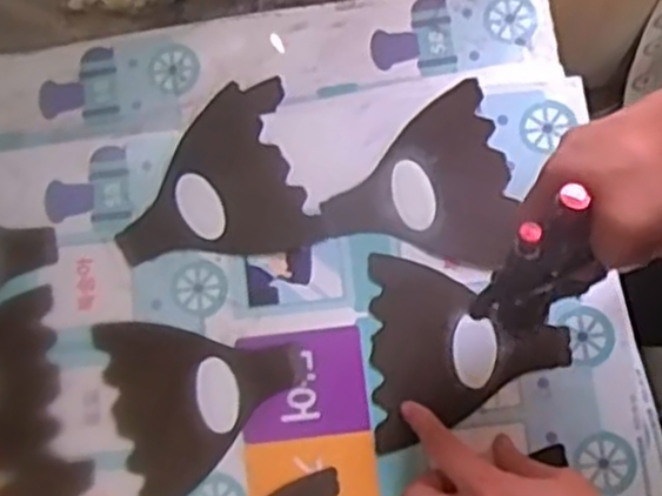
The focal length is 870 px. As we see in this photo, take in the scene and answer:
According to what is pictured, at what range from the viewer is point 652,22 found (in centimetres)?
113.9

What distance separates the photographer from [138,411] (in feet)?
1.903

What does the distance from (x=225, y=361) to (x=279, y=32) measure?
24.7 centimetres

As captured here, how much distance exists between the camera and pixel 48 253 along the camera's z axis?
598mm

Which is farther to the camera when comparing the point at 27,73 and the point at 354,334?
the point at 27,73

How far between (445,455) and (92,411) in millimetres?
235

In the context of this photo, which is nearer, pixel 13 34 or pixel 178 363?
pixel 178 363

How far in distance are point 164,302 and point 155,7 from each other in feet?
0.738

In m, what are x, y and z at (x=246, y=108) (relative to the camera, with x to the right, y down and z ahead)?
(-0.060, -0.099, 0.618)

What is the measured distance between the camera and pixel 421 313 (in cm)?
59.0

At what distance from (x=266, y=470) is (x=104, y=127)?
0.900 ft

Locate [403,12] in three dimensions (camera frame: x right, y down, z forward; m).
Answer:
(0.054, -0.174, 0.644)

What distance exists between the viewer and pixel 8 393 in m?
0.582

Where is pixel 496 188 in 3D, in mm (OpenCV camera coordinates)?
(113, -40, 594)

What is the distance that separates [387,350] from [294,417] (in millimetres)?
77

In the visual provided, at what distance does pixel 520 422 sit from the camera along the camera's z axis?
1.882 feet

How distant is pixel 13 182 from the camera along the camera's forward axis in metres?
0.611

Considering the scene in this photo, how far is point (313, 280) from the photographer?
1.953 ft

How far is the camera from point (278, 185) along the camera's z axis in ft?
1.981

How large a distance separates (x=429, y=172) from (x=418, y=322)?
103 millimetres

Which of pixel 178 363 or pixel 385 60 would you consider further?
pixel 385 60
